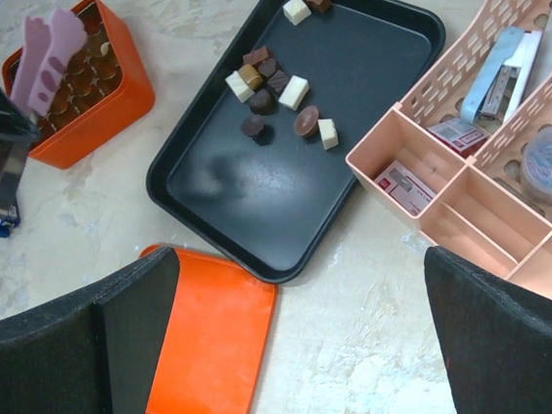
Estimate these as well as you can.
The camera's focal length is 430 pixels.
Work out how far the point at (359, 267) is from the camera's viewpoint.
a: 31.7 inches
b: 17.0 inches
b: 17.0 inches
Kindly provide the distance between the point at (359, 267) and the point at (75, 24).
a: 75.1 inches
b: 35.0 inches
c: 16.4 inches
c: 16.4 inches
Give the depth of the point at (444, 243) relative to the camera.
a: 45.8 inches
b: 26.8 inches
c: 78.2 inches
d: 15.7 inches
d: 15.7 inches
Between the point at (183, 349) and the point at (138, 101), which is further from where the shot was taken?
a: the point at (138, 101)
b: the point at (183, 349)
a: the point at (138, 101)
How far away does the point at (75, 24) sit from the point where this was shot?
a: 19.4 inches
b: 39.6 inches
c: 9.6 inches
a: 19.4 inches
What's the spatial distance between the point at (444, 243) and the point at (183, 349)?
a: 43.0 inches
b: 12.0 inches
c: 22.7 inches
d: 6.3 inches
b: 12.0 inches
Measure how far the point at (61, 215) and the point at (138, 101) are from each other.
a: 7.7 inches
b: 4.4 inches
a: 7.7 inches
